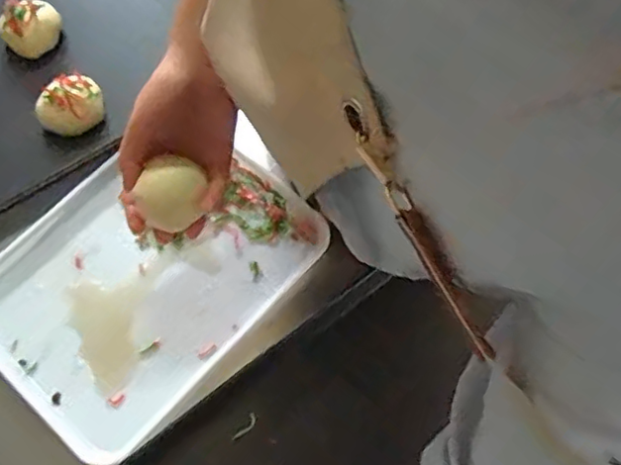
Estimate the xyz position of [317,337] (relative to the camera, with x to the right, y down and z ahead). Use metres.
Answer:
(0.006, 0.103, 0.590)

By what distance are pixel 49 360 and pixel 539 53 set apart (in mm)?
521

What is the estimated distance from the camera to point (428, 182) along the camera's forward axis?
26.7 centimetres

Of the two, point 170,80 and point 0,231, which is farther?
point 0,231

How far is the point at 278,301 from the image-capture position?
23.36 inches

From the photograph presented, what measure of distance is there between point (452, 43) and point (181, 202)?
12.80 inches

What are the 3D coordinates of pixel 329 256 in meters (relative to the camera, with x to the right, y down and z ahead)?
(0.017, 0.025, 0.601)

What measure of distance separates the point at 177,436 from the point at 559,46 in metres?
0.478

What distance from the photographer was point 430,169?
263mm

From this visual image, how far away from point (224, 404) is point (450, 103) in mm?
411

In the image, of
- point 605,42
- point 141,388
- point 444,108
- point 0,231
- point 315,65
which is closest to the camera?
point 605,42

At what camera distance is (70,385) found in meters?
0.565

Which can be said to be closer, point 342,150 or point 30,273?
point 342,150

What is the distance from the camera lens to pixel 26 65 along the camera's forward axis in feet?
2.287

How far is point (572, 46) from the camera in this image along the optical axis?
0.202 m

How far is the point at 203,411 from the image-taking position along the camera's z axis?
56.5 centimetres

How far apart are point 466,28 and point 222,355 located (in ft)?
1.371

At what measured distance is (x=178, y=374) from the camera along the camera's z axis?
576mm

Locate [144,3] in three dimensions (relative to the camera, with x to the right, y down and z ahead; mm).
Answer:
(-240, -327, 892)

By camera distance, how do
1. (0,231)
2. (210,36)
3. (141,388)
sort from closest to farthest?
1. (210,36)
2. (141,388)
3. (0,231)

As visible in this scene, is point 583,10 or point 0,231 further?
point 0,231

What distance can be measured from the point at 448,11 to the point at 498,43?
22mm

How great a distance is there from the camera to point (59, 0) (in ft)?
2.739
